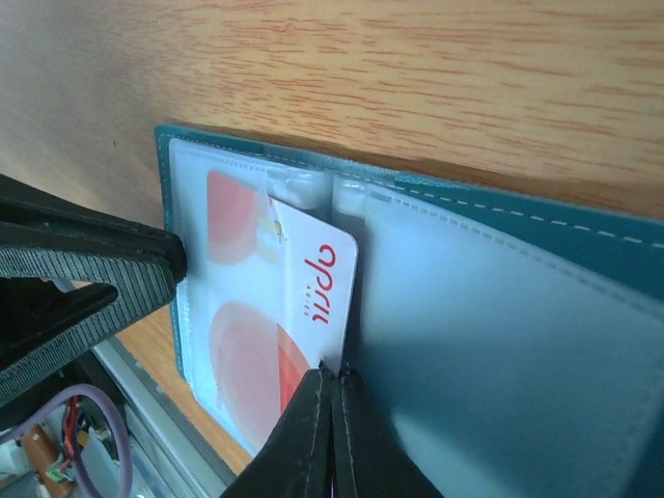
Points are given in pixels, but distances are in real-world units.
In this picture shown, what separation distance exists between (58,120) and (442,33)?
0.234m

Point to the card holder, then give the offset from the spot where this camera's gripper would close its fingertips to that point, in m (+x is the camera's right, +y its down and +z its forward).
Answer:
(498,343), offset (0.028, -0.017, -0.027)

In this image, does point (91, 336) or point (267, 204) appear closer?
point (267, 204)

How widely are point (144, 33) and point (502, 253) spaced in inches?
5.31

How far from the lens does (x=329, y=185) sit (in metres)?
0.087

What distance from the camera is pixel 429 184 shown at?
0.074m

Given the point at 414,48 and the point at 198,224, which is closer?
the point at 414,48

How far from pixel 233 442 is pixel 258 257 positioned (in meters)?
0.105

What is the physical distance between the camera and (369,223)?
0.271ft

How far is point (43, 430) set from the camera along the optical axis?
0.568 meters

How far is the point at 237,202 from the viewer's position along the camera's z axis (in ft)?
0.354

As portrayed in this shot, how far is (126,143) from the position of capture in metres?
0.169

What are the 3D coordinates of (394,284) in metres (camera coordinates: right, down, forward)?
(0.013, 0.008, 0.081)

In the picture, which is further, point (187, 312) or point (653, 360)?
point (187, 312)

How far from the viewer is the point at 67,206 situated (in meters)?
0.127

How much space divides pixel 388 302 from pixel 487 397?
2.5cm

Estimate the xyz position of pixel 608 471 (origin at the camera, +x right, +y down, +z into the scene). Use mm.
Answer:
(42, 34, 61)

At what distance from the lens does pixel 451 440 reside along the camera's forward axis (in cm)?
8.0
